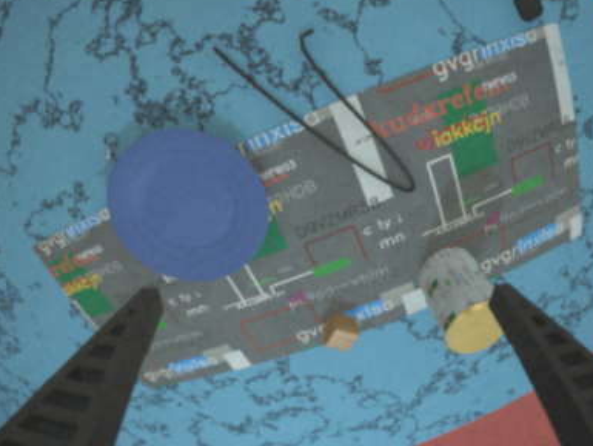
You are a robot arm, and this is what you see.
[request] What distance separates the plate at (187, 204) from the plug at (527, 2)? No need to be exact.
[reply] About 0.42m
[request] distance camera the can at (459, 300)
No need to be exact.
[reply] About 0.35m
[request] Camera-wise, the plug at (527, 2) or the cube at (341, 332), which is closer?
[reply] The plug
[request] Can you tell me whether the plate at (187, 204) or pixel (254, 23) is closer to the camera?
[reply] Pixel (254, 23)
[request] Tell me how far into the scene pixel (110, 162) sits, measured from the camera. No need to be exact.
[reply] About 0.37m
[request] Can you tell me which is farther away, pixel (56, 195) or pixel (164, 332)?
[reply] Pixel (164, 332)
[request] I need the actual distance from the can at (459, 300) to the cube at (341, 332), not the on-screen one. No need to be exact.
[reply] About 0.15m
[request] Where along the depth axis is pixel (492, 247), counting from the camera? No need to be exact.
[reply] About 0.43m
